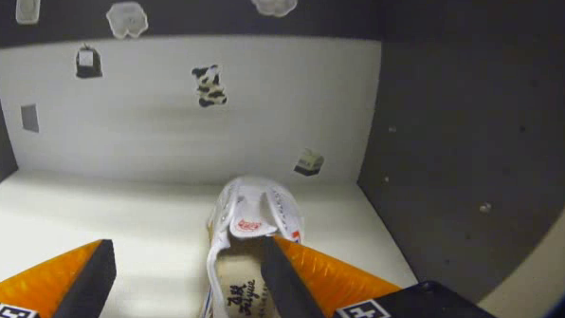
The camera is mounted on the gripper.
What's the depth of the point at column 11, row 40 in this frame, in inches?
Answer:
9.3in
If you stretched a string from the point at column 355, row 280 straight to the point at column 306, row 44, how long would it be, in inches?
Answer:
11.0in
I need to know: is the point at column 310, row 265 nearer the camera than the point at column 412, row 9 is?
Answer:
yes
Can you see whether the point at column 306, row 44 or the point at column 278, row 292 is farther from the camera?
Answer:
the point at column 306, row 44
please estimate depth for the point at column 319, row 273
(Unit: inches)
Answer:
4.8in
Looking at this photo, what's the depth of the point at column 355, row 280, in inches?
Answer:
4.5in
